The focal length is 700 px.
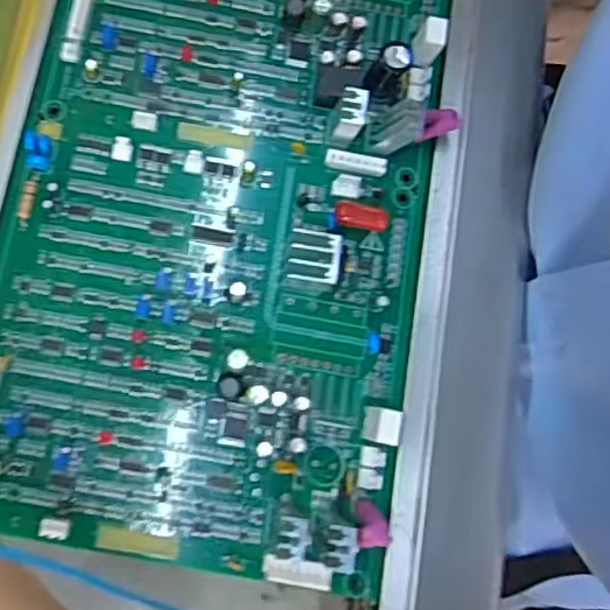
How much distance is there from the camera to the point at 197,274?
0.309 m

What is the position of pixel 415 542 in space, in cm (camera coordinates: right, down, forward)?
(4.4, 9.8, 31.4)

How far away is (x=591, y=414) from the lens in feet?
0.974

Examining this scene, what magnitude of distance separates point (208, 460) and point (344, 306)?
0.295 ft

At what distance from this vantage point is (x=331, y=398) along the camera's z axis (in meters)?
0.317

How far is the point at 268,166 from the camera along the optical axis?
0.323 metres

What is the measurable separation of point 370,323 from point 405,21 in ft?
0.500

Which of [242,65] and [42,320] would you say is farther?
[242,65]

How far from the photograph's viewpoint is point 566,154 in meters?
0.274

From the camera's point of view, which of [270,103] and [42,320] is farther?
[270,103]

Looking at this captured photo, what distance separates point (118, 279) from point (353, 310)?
10.7 centimetres

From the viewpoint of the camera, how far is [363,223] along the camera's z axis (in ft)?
1.031

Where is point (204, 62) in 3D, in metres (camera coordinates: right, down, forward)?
(-0.049, -0.117, 0.323)

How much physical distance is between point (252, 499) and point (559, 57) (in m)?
0.724

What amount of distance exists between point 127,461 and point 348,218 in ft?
0.463

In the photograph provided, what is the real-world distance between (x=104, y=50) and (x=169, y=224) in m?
0.091

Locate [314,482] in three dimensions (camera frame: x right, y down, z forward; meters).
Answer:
(0.002, 0.074, 0.311)

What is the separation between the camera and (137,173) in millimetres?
311

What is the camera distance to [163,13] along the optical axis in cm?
32.2

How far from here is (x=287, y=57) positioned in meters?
0.329
